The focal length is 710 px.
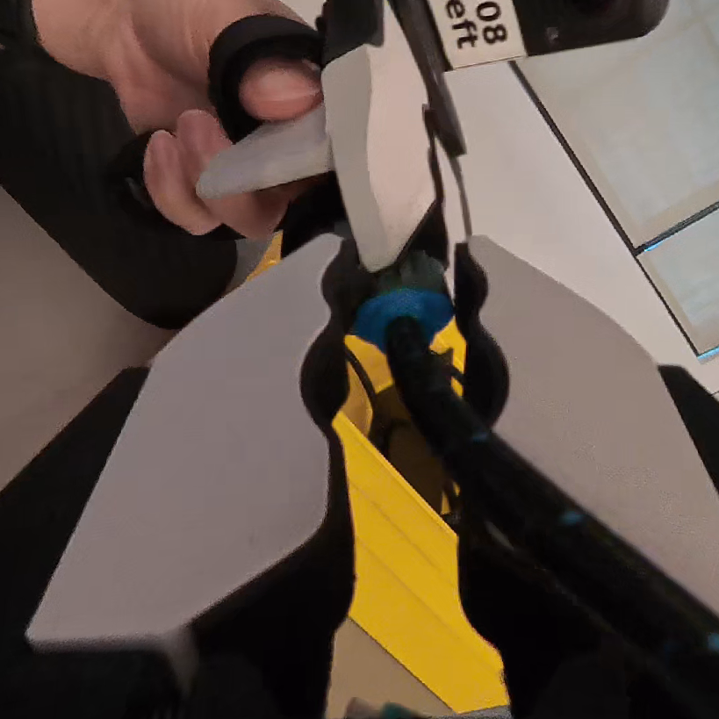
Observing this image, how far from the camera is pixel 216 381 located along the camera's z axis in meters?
0.096

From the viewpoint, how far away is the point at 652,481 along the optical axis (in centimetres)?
7.7

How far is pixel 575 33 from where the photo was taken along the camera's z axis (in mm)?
226

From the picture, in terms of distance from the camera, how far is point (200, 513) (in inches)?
3.10

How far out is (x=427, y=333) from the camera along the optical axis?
0.440 ft

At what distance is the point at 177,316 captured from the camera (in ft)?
1.385

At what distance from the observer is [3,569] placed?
0.075 metres
